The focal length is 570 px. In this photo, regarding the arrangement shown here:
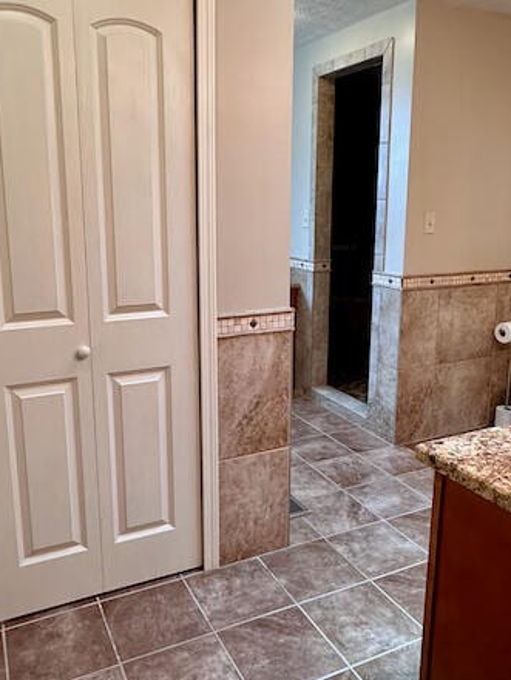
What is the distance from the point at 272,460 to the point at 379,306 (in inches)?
55.4

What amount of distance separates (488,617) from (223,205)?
1.38 m

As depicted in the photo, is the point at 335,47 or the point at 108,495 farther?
the point at 335,47

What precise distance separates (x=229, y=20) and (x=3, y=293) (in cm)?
112

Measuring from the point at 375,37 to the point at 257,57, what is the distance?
5.07 feet

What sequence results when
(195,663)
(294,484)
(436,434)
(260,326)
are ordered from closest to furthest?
1. (195,663)
2. (260,326)
3. (294,484)
4. (436,434)

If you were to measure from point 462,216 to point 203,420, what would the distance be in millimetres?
1976

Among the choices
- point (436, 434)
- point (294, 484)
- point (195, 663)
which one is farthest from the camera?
point (436, 434)

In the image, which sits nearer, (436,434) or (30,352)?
(30,352)

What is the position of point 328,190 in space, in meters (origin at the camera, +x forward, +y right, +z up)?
(3.83, 0.49, 1.02)

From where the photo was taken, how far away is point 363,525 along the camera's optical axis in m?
2.49

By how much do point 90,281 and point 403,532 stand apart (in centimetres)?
165

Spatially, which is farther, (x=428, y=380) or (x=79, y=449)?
(x=428, y=380)

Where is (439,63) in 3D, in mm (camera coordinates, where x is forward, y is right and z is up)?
(2884, 943, 1421)

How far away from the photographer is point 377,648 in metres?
1.80

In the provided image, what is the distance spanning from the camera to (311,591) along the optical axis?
207 cm

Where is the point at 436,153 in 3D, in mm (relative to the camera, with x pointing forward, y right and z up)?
(2981, 954, 989)

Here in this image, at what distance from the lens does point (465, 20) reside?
114 inches

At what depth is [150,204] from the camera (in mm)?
1820

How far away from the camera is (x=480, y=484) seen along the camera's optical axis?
1043 millimetres

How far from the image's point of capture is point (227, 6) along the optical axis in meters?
1.78

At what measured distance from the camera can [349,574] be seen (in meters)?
2.16

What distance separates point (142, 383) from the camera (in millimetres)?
1933
